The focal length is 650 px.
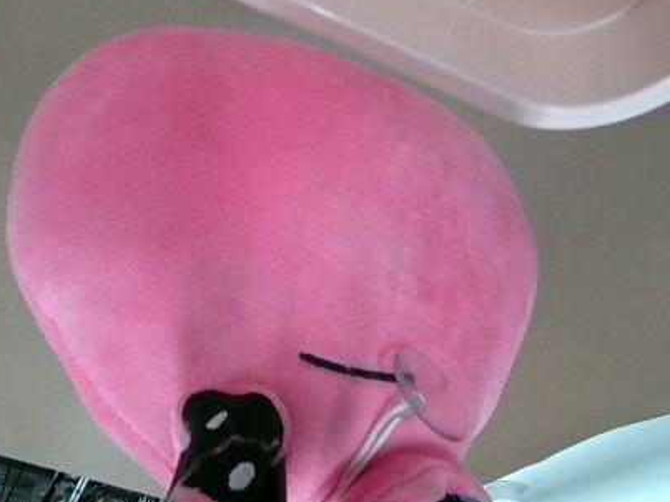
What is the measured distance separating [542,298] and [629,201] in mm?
133

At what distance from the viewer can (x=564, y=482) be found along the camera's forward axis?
3.079 feet

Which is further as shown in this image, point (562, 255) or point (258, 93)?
point (562, 255)

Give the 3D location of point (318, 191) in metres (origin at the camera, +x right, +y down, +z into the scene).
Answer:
(-0.005, -0.018, 0.198)

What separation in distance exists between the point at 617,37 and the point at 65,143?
24.5 centimetres

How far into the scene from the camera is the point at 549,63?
1.010 ft

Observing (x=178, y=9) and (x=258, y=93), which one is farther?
(x=178, y=9)

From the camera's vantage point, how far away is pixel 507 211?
8.51 inches

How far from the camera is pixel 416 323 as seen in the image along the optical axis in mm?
193

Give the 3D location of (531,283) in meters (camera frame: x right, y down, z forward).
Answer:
(0.064, 0.011, 0.218)

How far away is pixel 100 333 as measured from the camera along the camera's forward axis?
18.6 centimetres

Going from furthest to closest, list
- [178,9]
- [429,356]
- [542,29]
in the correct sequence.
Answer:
[178,9], [542,29], [429,356]

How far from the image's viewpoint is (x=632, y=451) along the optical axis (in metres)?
0.850

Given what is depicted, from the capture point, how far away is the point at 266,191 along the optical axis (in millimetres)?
197

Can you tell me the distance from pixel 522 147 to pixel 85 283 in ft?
1.211

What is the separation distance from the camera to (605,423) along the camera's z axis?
79.3 centimetres

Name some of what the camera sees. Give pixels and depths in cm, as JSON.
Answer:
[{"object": "toy", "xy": [271, 265], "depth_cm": 18.8}]

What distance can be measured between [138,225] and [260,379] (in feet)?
0.199
